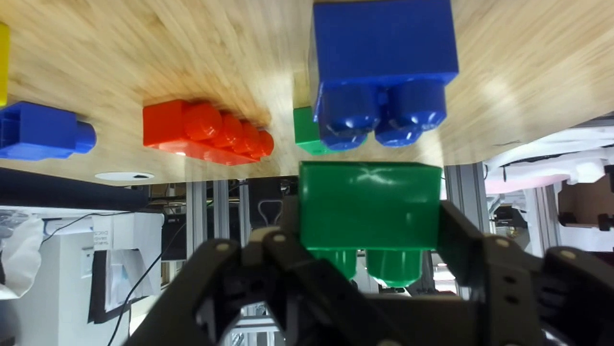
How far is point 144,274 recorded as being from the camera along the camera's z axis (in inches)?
45.83

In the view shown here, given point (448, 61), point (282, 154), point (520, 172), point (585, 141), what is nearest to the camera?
point (448, 61)

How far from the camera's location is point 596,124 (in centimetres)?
78.1

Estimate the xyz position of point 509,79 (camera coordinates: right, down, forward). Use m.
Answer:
(0.152, -0.072, 0.265)

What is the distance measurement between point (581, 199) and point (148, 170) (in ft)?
4.478

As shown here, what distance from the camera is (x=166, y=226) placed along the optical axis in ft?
4.373

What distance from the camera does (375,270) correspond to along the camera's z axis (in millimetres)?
160

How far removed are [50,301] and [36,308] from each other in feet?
0.197

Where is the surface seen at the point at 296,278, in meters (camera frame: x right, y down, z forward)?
(-0.003, 0.028, 0.096)

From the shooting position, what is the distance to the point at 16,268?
34.36 inches

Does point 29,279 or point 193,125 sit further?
point 29,279

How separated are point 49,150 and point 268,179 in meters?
0.530

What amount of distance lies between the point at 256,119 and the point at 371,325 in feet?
0.902

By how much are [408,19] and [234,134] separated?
0.179 metres

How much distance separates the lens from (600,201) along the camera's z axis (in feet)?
3.670

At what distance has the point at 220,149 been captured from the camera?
310 millimetres

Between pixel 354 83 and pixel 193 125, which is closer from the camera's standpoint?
pixel 354 83

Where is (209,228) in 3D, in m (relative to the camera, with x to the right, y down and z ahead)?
(-0.244, 0.136, 0.884)

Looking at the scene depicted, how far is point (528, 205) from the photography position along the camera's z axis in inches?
54.86

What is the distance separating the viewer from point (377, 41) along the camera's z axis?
162 mm

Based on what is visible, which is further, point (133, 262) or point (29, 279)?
point (133, 262)

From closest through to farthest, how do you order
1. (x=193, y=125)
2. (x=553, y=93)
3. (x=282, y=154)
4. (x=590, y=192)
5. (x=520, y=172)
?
(x=193, y=125) → (x=553, y=93) → (x=282, y=154) → (x=520, y=172) → (x=590, y=192)

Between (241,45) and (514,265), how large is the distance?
16.5cm
